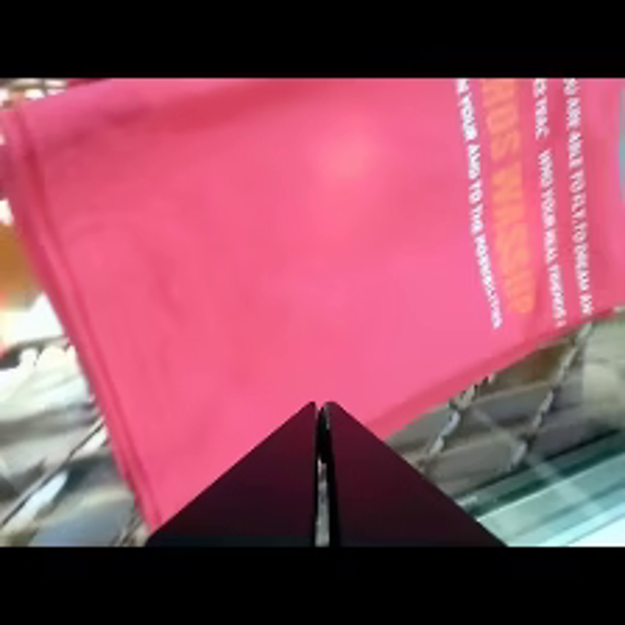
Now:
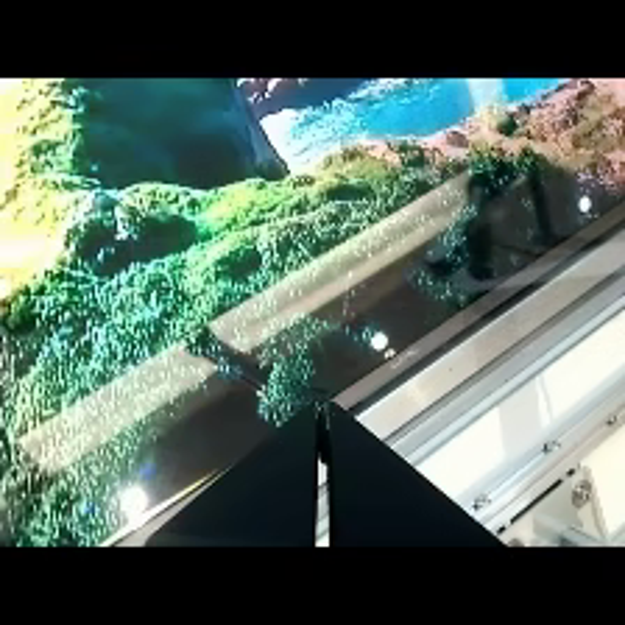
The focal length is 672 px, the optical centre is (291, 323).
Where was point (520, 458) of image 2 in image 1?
out of view
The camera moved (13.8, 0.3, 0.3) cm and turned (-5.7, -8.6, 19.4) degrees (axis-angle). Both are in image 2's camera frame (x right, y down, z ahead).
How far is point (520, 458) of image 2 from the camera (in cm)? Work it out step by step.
Same point in image 1: out of view, so can't triangulate
Depth ≈ 47.6 cm
